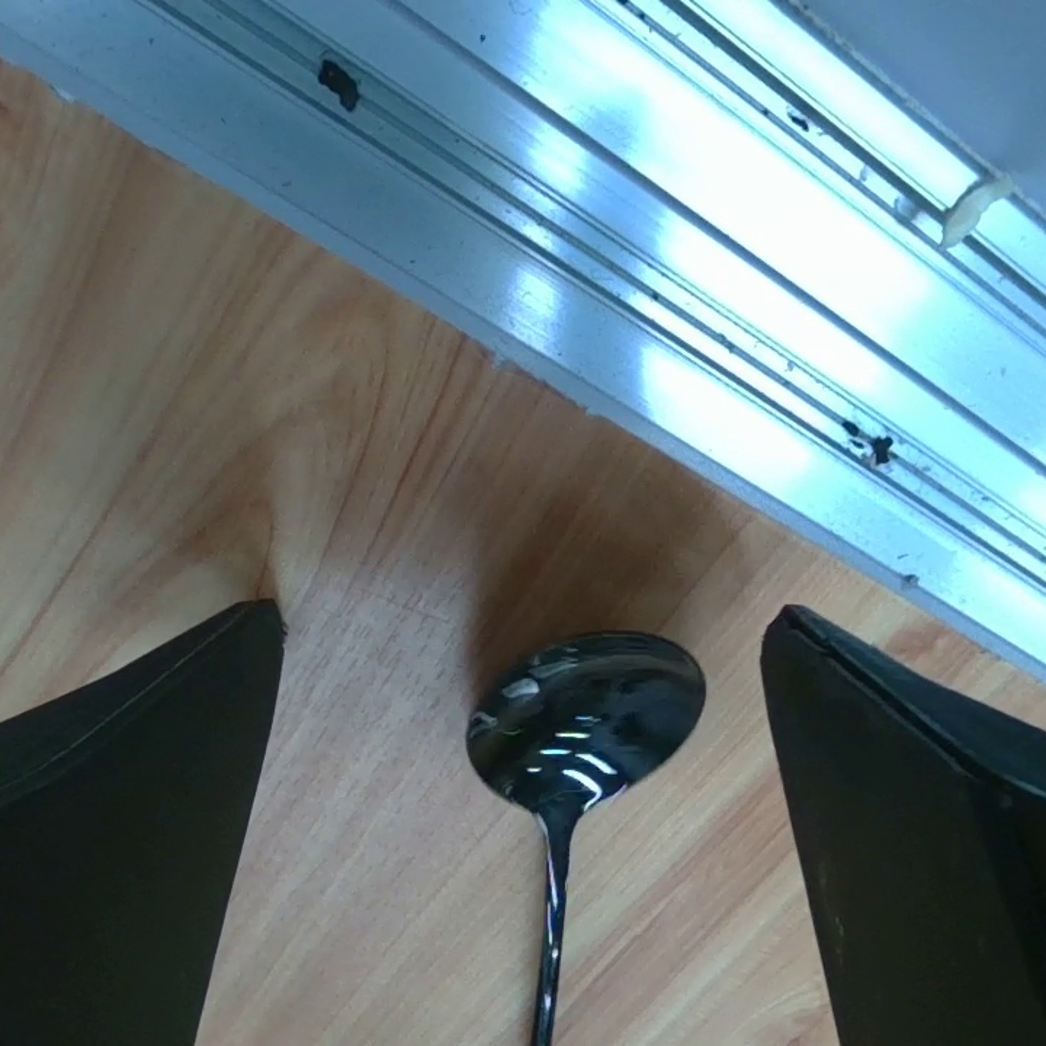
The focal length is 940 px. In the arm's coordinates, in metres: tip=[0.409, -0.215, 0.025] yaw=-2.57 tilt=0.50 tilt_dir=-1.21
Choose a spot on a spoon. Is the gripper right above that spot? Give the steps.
Spoon: at (586, 716)
Going straight down, the gripper lands at: (511, 604)
Error right in the image ~ 0.011 m
Error up in the image ~ -0.018 m
Image right, in the arm's axes = (cos(yaw), sin(yaw)) = (cos(-2.57), sin(-2.57)) = (-0.841, -0.541)
Image up, in the arm's axes = (-sin(yaw), cos(yaw)) = (0.541, -0.841)
Move = error right * image right + error up * image up = 0.011 * (-0.841, -0.541) + (-0.018) * (0.541, -0.841) = (-0.019, 0.009) m
Goal = tip + move = (0.409, -0.215) + (-0.019, 0.009) = (0.390, -0.206) m
Distance to move = sqrt((-0.019)**2 + 0.009**2) = 0.021 m
Lined up (within 0.02 m)? 0.021 >= 0.02, so no
